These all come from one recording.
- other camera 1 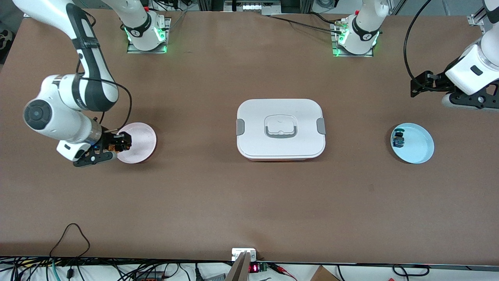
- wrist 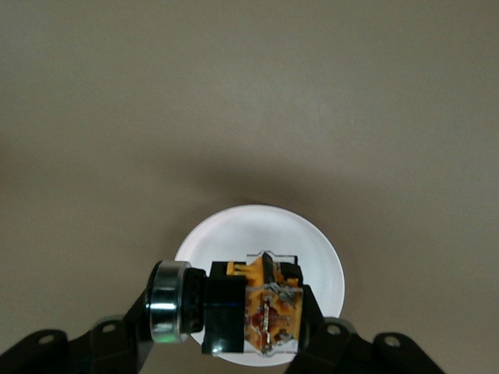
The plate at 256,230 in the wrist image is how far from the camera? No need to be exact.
32cm
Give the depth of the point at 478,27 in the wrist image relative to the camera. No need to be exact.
28cm
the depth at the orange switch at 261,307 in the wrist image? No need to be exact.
12cm
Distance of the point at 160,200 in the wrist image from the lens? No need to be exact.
32cm
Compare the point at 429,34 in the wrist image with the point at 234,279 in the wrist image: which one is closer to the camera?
the point at 234,279 in the wrist image
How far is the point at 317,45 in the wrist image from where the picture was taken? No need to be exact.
29cm
